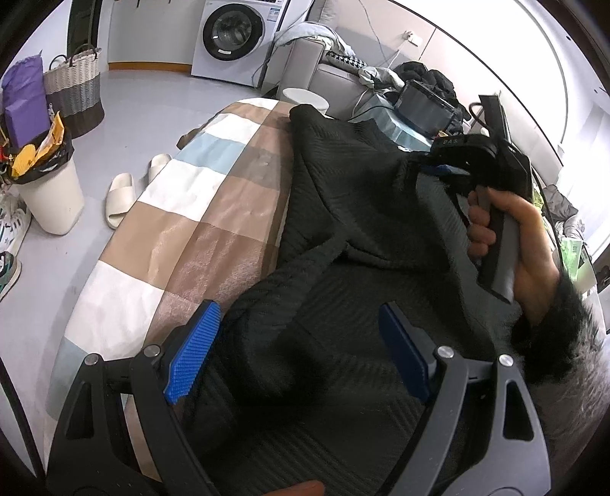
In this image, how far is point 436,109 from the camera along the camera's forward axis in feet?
3.02

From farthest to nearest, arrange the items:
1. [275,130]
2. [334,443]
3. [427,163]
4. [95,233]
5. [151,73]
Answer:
[151,73]
[95,233]
[275,130]
[427,163]
[334,443]

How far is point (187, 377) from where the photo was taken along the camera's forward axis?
6.7 cm

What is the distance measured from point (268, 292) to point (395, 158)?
0.854 ft

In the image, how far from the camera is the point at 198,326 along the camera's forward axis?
85 millimetres

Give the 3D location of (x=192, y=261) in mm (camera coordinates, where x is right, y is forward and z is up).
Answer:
(-84, 176, -15)

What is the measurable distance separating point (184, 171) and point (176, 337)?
8.06 inches

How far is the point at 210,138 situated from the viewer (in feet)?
0.91

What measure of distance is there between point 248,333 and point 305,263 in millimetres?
56

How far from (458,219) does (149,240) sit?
0.45 meters

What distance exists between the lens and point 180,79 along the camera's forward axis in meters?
1.59

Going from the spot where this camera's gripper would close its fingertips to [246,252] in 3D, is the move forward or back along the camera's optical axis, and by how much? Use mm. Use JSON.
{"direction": "forward", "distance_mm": 67}

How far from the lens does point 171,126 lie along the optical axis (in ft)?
3.72

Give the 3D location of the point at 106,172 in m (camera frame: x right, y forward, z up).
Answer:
(-0.895, 0.800, 0.330)

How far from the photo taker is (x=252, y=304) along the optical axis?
127 mm

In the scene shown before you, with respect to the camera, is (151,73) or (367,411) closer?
(367,411)

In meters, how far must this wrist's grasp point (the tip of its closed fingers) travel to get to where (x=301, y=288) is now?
0.01

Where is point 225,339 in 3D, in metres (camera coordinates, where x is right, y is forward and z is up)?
(-0.039, 0.118, -0.053)

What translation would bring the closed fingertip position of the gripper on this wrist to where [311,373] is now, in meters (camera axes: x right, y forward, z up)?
(0.009, 0.001, -0.047)

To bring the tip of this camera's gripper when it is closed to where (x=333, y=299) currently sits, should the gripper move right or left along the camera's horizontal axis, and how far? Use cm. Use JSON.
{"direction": "right", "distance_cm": 2.9}

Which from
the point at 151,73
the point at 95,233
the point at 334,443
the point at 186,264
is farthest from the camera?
the point at 151,73

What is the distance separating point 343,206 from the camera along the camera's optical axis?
0.761 ft

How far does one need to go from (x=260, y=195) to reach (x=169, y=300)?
0.464 feet

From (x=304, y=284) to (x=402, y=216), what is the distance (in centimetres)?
16.7

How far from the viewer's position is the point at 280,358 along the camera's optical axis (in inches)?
5.16

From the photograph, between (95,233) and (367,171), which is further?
(95,233)

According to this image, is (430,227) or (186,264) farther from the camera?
(430,227)
